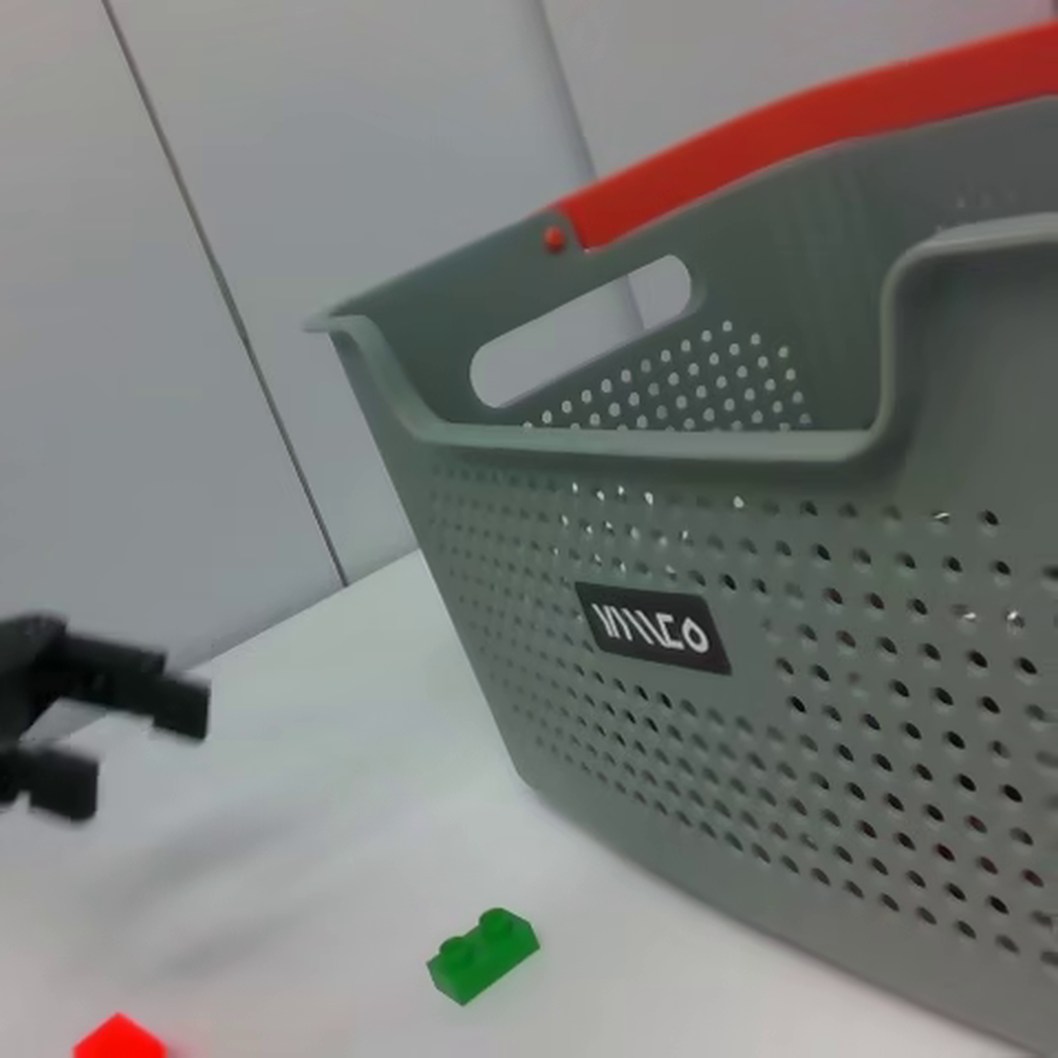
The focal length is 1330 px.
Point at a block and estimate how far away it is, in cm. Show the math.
Location: (472, 959)
Edge pixels: (437, 987), (523, 921)
Size in the image = sqrt((523 - 437)^2 + (987 - 921)^2) = 108 px
True size: about 3.3 cm
Depth = focal length * true size / size in the image = 1330 * 3.3 / 108 = 40.6 cm
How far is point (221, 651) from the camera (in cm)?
80.9
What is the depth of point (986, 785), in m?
0.274
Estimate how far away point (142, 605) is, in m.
0.790
